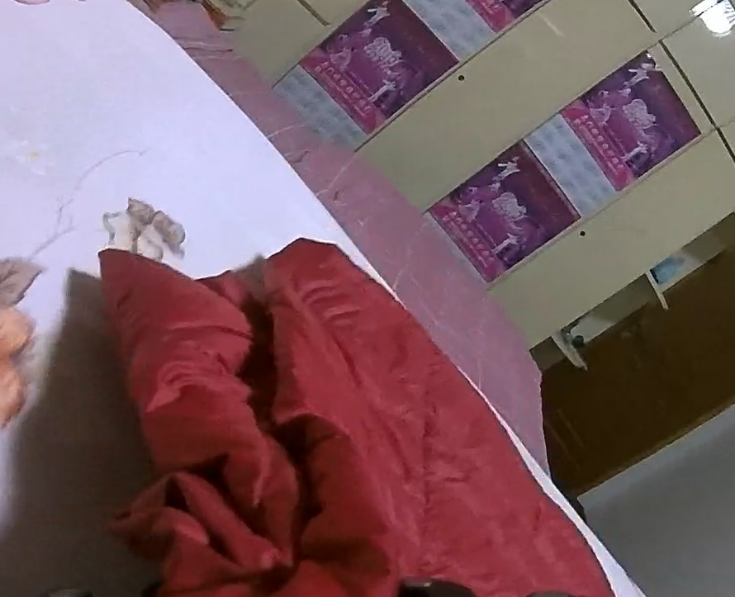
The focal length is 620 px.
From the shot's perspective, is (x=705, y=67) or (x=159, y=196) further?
(x=705, y=67)

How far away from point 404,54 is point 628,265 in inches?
48.32

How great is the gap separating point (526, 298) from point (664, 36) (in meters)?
1.253

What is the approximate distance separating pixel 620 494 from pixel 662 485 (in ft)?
0.950

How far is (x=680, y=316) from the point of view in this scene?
112.67 inches

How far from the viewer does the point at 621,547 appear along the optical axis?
2.926m

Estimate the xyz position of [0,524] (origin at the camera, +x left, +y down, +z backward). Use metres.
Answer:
(0.087, 0.051, -0.119)

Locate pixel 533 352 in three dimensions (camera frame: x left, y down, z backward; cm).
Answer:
(-81.8, 25.0, -296.0)

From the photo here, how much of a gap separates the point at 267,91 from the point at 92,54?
153.4 centimetres

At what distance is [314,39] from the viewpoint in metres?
2.229

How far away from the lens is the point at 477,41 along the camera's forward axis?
85.55 inches

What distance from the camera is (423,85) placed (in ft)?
7.431

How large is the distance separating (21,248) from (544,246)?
95.74 inches

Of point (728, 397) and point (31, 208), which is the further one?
point (728, 397)

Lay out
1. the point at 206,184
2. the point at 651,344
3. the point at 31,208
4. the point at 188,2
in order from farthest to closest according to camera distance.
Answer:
the point at 651,344 → the point at 188,2 → the point at 206,184 → the point at 31,208

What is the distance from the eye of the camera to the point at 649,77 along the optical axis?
83.18 inches

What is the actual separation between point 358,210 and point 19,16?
1318 millimetres

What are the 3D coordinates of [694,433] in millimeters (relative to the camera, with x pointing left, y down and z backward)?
(-1904, 697, -3137)

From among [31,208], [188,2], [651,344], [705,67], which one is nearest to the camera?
[31,208]

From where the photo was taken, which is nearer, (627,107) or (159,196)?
(159,196)

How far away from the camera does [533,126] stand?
7.452 ft

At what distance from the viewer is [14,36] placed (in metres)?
0.238

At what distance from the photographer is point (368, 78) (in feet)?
7.461
